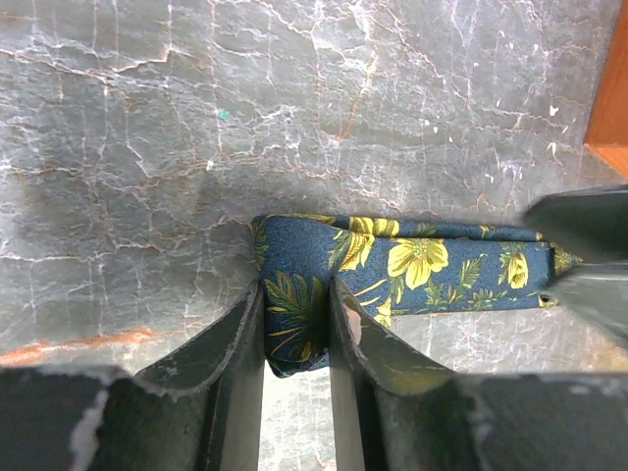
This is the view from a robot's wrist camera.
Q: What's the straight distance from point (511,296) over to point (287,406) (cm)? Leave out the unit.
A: 15.4
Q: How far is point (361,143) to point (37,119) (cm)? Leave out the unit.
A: 12.3
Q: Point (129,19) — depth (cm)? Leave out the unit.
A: 12.6
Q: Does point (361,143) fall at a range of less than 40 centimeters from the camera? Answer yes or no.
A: Yes.
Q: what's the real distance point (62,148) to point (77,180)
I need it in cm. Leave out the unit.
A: 1.0
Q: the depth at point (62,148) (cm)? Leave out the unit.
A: 12.2
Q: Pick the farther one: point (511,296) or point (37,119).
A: point (511,296)
